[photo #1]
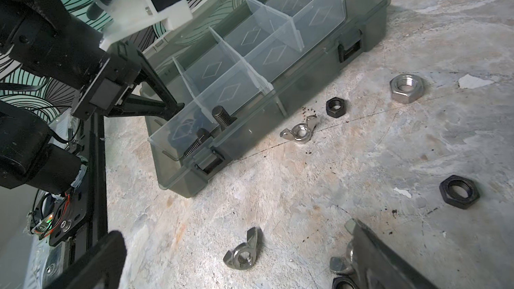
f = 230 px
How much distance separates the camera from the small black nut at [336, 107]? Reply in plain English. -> 24.5 cm.
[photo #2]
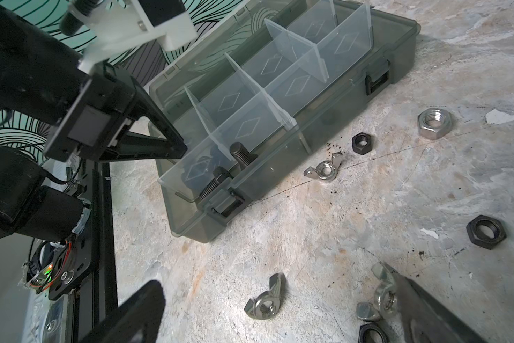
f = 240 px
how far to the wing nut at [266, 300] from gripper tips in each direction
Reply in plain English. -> Looks like 0.7 cm left, 9.0 cm down and 5.7 cm forward.
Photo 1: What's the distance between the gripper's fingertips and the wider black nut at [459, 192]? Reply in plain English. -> I estimate 17.2 cm.
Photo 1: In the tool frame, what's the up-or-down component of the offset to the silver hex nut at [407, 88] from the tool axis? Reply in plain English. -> Should be 0.7 cm up.
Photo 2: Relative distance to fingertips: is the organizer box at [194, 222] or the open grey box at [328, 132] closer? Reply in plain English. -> The organizer box, it's closer.
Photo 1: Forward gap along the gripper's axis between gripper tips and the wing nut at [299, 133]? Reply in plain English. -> Close to 15.0 cm.
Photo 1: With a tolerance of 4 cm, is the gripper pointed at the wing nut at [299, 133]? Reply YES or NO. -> NO.
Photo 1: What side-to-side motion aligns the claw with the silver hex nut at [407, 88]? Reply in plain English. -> Should be 16.5 cm right.
